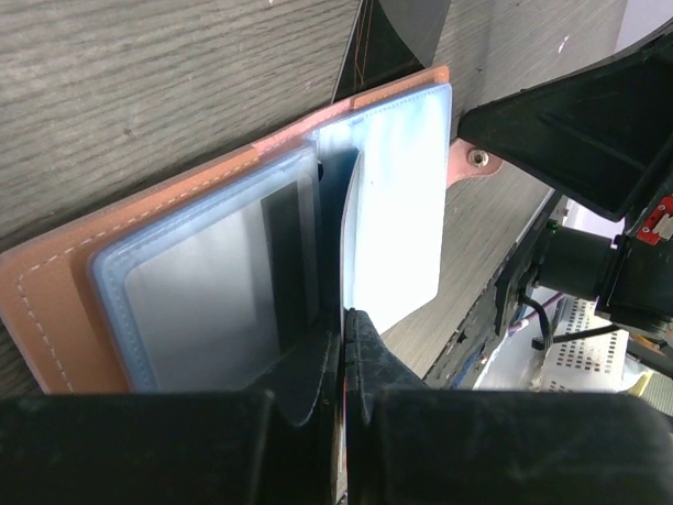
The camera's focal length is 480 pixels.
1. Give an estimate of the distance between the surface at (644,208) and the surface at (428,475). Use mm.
190
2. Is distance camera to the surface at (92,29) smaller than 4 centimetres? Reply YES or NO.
NO
